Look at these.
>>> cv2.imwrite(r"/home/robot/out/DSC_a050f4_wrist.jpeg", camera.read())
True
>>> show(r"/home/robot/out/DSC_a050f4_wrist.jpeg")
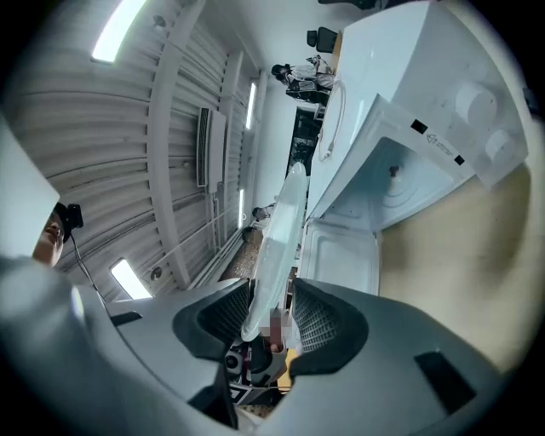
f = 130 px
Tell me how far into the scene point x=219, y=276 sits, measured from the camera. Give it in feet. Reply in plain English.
The scene depth at point x=219, y=276 is 9.9 ft.

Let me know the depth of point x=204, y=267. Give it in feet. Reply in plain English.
Measured from the camera, point x=204, y=267 is 8.8 ft away.

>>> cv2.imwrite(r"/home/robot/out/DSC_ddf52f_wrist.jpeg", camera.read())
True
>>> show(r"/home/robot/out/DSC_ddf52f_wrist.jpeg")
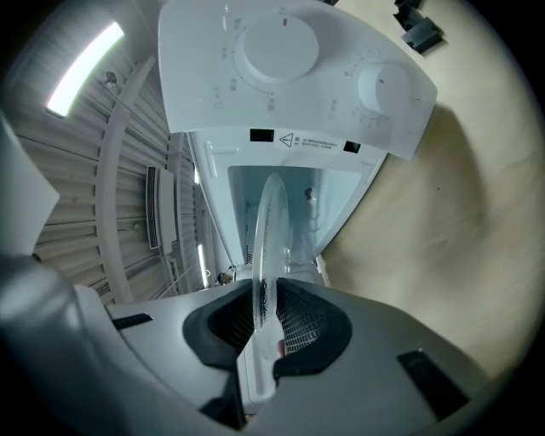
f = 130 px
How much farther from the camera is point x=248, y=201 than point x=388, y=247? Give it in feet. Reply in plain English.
Point x=248, y=201 is farther from the camera than point x=388, y=247 by 1.1 ft.

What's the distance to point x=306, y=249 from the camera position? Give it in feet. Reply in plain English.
As far as I can tell, point x=306, y=249 is 1.2 ft from the camera.

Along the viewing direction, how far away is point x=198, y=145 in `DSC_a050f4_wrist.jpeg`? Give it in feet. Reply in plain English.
The z-distance from the camera to point x=198, y=145 in `DSC_a050f4_wrist.jpeg` is 6.3 ft.

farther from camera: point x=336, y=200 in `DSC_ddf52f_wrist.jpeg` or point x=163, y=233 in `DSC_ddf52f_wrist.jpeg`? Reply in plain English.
Measured from the camera, the farther of point x=336, y=200 in `DSC_ddf52f_wrist.jpeg` and point x=163, y=233 in `DSC_ddf52f_wrist.jpeg` is point x=163, y=233 in `DSC_ddf52f_wrist.jpeg`.

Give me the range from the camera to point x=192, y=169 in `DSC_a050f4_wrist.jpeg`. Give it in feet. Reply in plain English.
Point x=192, y=169 in `DSC_a050f4_wrist.jpeg` appears at a camera distance of 7.3 ft.

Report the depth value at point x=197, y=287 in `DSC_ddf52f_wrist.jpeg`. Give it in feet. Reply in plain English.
The camera is separated from point x=197, y=287 in `DSC_ddf52f_wrist.jpeg` by 11.3 ft.

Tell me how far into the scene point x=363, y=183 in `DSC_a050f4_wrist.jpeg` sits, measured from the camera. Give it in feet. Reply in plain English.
From the lens, point x=363, y=183 in `DSC_a050f4_wrist.jpeg` is about 1.4 ft away.

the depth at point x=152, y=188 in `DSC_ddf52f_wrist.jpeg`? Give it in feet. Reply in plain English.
In camera coordinates, point x=152, y=188 in `DSC_ddf52f_wrist.jpeg` has a depth of 5.6 ft.

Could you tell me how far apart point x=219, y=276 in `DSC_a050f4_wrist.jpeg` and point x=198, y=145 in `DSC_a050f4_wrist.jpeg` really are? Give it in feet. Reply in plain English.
The estimated distance from point x=198, y=145 in `DSC_a050f4_wrist.jpeg` to point x=219, y=276 in `DSC_a050f4_wrist.jpeg` is 9.9 ft.

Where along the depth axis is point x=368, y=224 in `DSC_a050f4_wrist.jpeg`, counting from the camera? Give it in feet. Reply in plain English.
The camera sees point x=368, y=224 in `DSC_a050f4_wrist.jpeg` at a depth of 1.1 ft.

